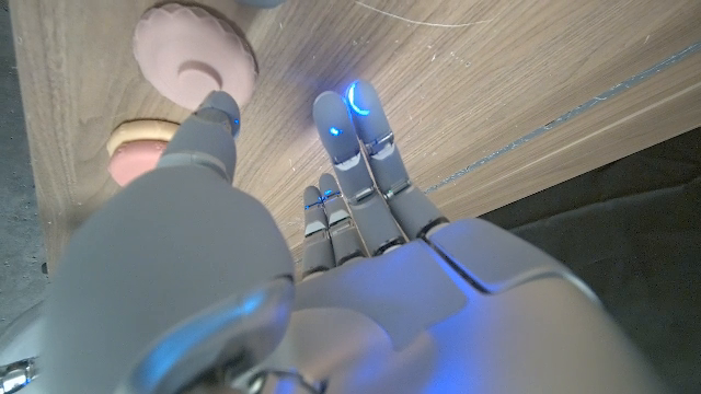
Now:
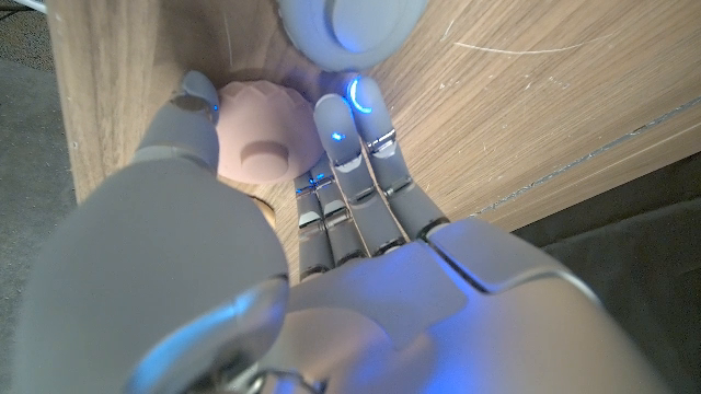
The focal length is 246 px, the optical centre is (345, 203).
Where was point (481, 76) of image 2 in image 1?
[388, 39]
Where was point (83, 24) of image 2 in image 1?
out of view
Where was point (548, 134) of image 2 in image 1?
[466, 113]
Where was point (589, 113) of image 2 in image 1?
[498, 97]
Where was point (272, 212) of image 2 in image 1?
hidden
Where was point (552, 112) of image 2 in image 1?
[463, 89]
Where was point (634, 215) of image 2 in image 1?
[564, 214]
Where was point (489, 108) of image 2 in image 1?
[403, 74]
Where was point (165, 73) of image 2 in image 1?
out of view
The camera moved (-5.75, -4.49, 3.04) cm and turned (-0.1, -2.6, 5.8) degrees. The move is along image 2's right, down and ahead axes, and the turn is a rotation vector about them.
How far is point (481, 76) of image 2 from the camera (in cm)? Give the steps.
Match in image 1: (388, 39)
Lens distortion: small, but non-square pixels can throw off triangulation
Depth ≈ 15.7 cm
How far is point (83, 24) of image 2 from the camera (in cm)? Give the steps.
Match in image 1: out of view, so can't triangulate
Depth ≈ 9.4 cm
